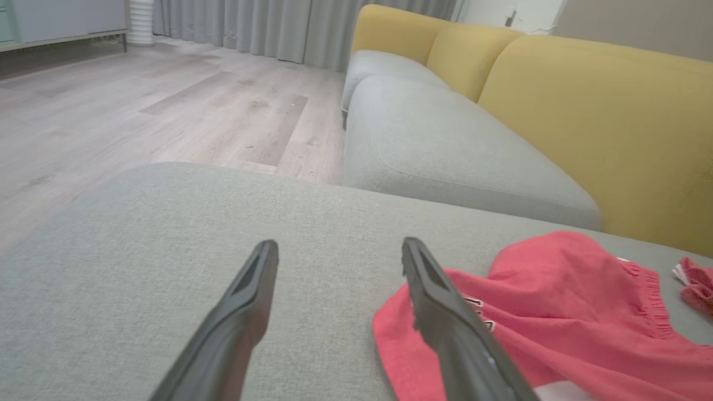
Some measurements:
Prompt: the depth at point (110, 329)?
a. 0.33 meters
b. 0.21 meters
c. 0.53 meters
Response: b. 0.21 meters

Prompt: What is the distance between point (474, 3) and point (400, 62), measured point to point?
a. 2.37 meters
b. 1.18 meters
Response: b. 1.18 meters

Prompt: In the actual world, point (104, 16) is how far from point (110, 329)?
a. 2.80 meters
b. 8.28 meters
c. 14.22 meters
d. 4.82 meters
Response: a. 2.80 meters

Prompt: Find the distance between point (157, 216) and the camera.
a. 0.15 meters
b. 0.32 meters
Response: b. 0.32 meters

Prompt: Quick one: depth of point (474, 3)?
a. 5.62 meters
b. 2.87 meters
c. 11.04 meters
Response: b. 2.87 meters

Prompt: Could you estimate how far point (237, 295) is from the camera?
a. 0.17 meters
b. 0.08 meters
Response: b. 0.08 meters

